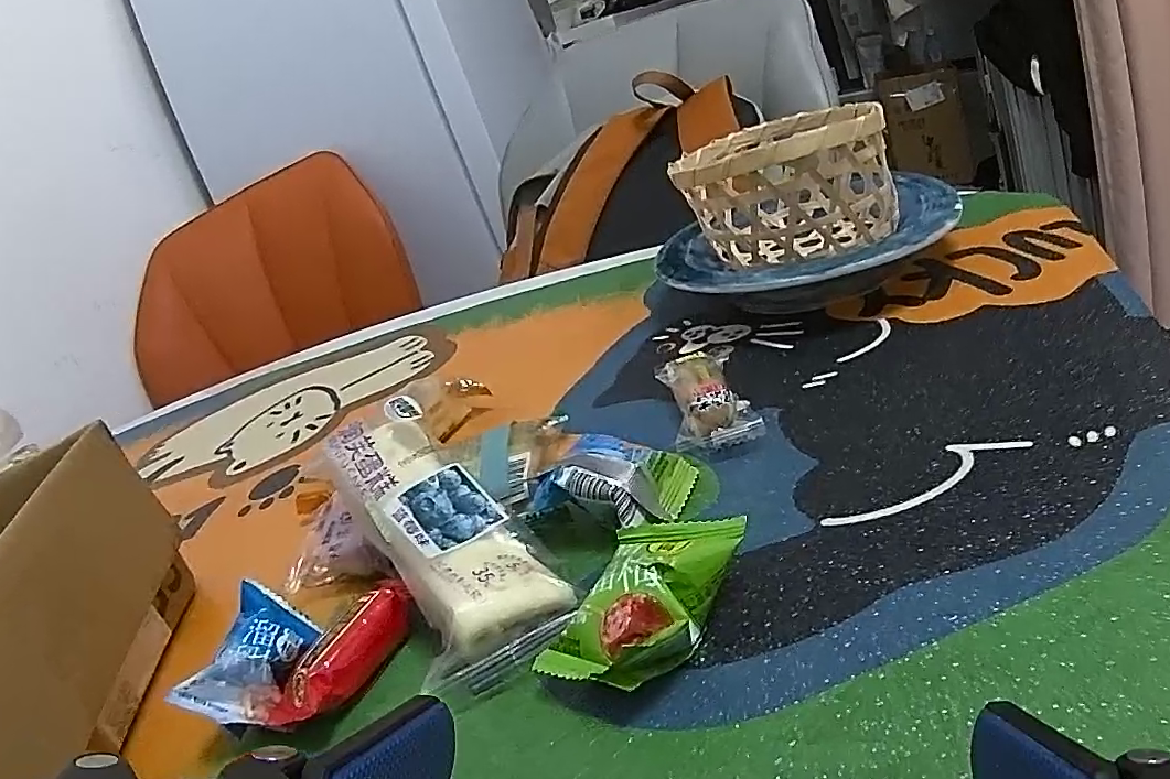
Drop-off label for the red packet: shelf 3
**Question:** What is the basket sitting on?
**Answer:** The basket is sitting on a blue plate.

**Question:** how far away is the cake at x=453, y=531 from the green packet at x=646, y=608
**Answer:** 7.7 centimeters.

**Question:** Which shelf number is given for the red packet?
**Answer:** The red packet goes on shelf 3.

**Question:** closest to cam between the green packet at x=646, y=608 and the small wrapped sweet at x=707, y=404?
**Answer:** The green packet.

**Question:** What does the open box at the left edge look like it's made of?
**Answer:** It looks like it's made of brown cardboard.

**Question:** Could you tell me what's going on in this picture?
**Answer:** A colourful painted table holds a pile of wrapped snacks, a cardboard box and a basket on a blue plate, with an orange chair and a backpack behind it.

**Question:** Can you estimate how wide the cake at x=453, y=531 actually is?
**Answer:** 3.9 centimeters.

